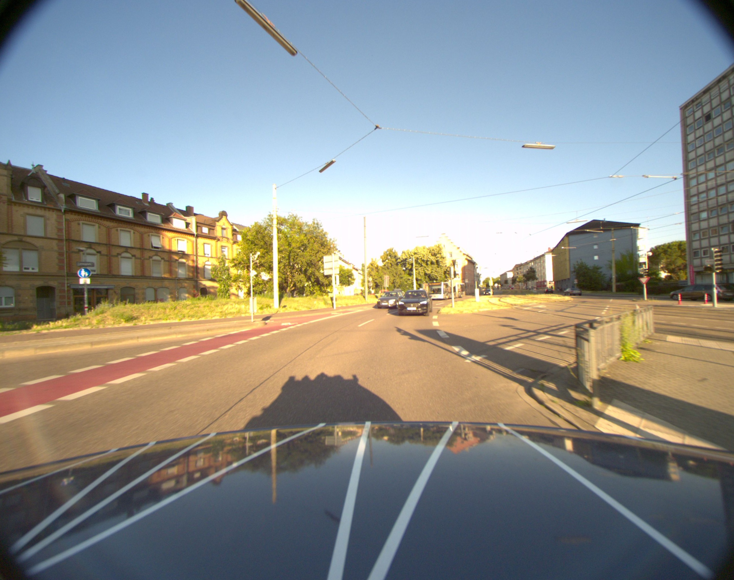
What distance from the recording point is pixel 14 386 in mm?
4836

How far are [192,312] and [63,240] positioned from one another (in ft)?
79.1

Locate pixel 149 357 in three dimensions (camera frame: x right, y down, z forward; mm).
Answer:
(-5910, 1750, 6974)

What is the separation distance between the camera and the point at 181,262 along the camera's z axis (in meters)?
36.3

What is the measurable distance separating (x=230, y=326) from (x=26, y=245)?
29.6 metres

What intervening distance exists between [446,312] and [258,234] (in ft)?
77.1

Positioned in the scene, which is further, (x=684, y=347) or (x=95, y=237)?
(x=95, y=237)

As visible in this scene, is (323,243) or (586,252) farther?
(586,252)

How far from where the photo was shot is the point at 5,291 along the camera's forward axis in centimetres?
2340

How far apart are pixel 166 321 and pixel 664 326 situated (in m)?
22.8

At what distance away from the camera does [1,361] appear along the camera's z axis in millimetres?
6471

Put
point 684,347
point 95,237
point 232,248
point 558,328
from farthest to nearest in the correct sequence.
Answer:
point 232,248 > point 95,237 > point 558,328 > point 684,347

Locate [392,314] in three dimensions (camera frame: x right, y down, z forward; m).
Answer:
(1.68, 1.50, 18.03)

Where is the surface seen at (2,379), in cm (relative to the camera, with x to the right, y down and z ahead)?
(-752, 177, 530)

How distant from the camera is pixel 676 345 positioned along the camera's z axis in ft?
23.8

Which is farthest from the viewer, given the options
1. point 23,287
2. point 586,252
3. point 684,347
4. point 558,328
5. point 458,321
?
point 586,252

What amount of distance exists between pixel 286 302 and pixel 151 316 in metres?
9.51

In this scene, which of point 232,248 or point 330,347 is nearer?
point 330,347

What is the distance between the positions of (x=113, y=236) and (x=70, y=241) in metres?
3.65

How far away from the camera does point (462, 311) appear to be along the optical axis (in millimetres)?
17539

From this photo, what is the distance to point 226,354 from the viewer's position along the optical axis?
7.12 metres

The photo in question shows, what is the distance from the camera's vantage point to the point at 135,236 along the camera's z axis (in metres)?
31.6

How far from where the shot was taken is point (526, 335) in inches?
359
